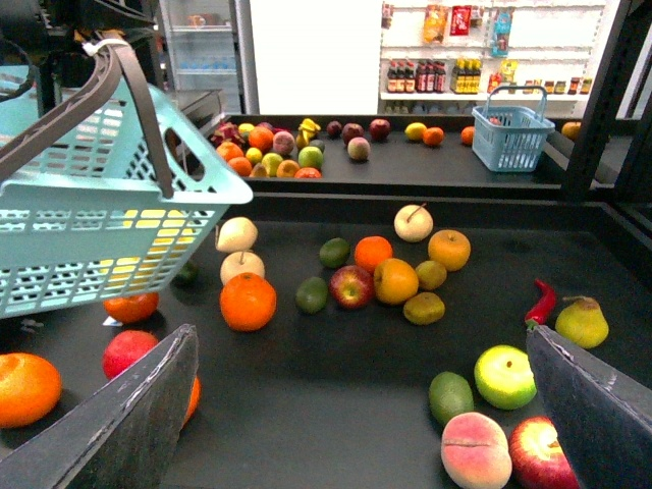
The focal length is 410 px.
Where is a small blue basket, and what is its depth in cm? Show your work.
Pixel: (510, 145)
Opposite edges: (475, 128), (554, 128)
Span in pixels = 554 - 475 = 79 px
Real span ≈ 25.2 cm
Depth = focal length × real span / span in pixels = 410 × 25.2 / 79 = 130.8 cm
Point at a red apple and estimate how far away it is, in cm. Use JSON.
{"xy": [542, 468], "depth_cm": 43.4}
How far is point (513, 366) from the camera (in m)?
0.54
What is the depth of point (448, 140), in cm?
159.4
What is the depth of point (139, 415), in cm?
7.4
